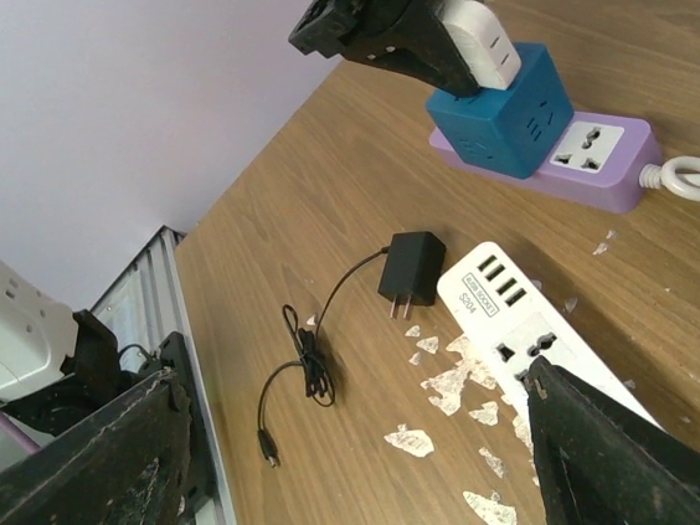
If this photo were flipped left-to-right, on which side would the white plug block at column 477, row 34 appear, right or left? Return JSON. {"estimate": "left"}
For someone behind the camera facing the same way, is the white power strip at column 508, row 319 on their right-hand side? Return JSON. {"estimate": "yes"}
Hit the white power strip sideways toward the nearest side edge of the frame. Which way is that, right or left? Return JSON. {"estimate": "right"}
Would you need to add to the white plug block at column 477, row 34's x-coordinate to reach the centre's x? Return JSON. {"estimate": "no"}
